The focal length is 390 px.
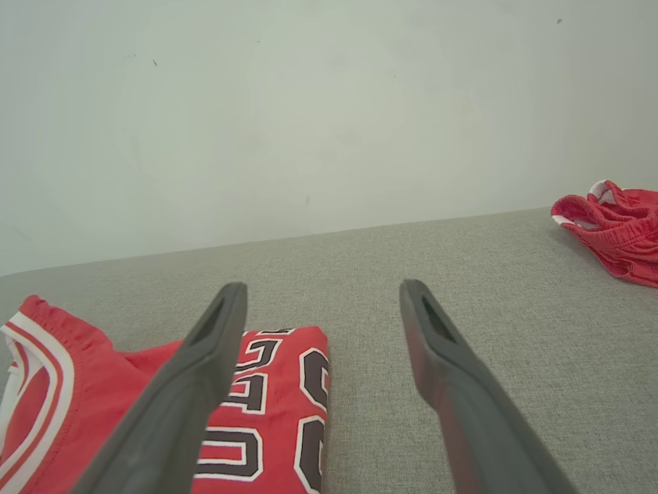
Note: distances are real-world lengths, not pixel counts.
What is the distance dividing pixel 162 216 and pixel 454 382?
0.717m

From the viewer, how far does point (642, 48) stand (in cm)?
52.0

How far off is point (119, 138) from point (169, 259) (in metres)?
0.294

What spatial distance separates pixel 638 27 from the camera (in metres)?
0.512

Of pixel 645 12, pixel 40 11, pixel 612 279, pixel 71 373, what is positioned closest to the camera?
pixel 71 373

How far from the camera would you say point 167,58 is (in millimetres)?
600

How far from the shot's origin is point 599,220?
325 millimetres

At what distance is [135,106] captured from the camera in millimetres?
635

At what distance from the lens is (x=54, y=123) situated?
0.663 metres

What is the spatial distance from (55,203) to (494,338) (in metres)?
0.795

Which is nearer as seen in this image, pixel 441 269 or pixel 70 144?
pixel 441 269

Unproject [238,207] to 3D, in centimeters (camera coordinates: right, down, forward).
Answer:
(-15.9, -6.9, 68.3)

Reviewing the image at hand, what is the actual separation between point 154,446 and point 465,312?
0.265 meters

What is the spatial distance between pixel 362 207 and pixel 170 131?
337 mm

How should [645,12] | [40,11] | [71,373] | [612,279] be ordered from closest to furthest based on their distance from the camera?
[71,373]
[612,279]
[645,12]
[40,11]

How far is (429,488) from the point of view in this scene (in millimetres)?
178

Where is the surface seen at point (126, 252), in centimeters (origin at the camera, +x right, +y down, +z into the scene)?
(-39.2, 1.1, 74.5)

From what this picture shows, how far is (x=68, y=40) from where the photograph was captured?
609 millimetres

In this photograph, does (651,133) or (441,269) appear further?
(651,133)

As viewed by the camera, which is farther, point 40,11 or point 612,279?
point 40,11

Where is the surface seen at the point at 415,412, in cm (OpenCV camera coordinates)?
(5.1, 9.8, 21.7)

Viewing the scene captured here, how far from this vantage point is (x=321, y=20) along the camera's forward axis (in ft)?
1.826

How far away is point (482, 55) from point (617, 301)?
41.5cm
